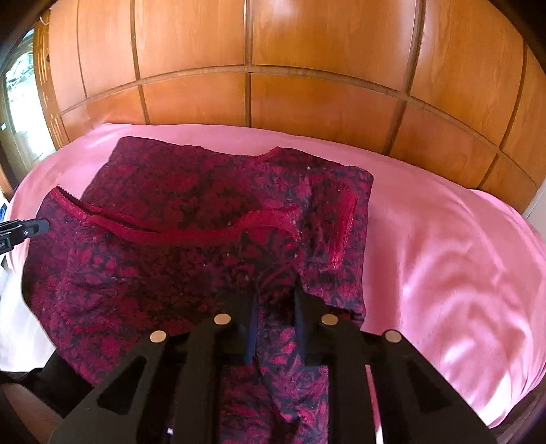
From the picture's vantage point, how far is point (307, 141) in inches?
18.29

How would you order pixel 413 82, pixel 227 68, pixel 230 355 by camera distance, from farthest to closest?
pixel 227 68, pixel 413 82, pixel 230 355

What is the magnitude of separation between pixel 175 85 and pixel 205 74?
106mm

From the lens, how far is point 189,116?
53.8cm

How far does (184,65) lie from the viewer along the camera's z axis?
40.6 cm

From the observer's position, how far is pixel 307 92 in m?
0.438

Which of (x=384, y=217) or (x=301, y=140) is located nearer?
(x=384, y=217)

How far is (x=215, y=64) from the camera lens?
0.403 metres

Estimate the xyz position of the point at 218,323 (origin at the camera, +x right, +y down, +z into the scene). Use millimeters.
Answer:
(-21, 37, 75)

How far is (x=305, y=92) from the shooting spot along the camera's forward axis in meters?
0.439

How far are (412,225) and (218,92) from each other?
0.550m

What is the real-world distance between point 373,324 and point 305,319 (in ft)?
0.518

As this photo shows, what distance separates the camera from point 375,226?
28.4 centimetres

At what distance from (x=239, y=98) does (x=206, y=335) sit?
0.568 metres

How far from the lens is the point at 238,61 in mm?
396

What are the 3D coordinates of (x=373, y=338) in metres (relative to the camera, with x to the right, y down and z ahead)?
(0.041, 0.045, 0.071)

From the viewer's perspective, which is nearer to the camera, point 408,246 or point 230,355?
point 230,355
